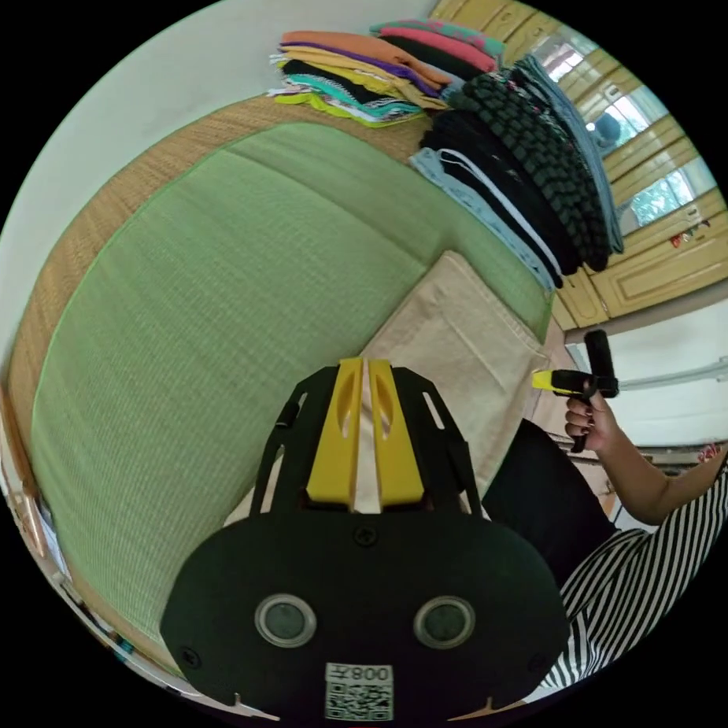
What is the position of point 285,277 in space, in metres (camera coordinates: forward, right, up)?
(0.221, -0.085, 0.094)

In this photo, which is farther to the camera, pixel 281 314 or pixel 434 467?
pixel 281 314

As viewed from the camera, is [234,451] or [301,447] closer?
[301,447]

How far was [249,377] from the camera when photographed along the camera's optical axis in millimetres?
199

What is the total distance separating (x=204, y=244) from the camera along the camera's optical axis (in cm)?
20.1

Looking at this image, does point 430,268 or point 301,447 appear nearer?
point 301,447

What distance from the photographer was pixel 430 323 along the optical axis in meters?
0.251

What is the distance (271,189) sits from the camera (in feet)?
0.755

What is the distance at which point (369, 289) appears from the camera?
9.53 inches

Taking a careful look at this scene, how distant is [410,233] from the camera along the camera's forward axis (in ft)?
0.883

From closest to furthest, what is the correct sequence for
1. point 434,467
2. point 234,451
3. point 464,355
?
point 434,467, point 234,451, point 464,355

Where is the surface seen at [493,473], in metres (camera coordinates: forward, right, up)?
(0.234, 0.166, -0.140)

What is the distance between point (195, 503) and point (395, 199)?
46.4 centimetres

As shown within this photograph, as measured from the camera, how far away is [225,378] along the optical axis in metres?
0.193

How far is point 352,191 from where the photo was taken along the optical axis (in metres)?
0.259

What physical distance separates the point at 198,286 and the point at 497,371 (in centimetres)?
37.9

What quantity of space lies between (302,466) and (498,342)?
0.981ft

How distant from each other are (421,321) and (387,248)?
0.103 m

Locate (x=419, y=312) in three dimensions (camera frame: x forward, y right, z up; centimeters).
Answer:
(25.0, 6.5, 6.0)

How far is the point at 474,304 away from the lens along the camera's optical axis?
0.273m

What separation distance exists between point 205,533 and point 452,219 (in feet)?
1.781

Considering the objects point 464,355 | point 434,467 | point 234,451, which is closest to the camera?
point 434,467

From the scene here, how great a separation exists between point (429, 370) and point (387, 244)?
165 millimetres
